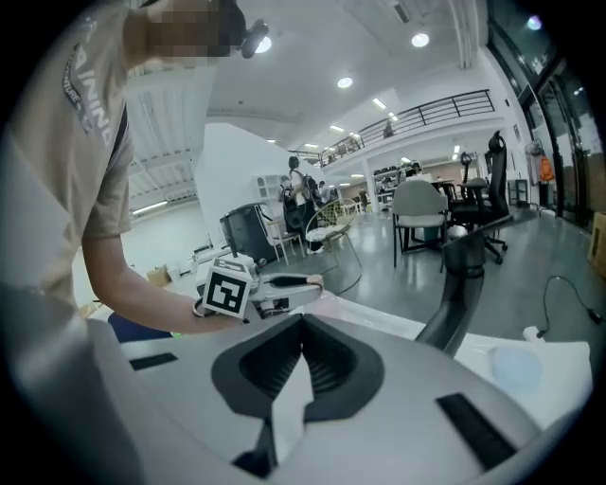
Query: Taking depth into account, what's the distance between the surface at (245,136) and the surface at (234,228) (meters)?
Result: approx. 2.55 m
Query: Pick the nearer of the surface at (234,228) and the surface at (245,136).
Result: the surface at (234,228)
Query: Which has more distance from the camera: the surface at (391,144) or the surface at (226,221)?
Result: the surface at (391,144)
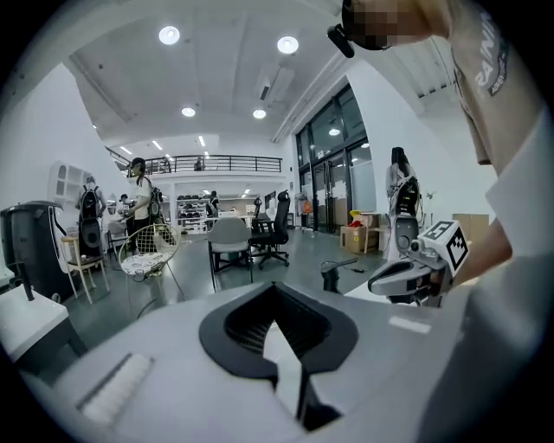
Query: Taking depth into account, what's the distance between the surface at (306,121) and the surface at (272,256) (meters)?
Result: approx. 5.51 m
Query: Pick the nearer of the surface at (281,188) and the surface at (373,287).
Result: the surface at (373,287)
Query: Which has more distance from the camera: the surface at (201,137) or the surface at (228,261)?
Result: the surface at (201,137)
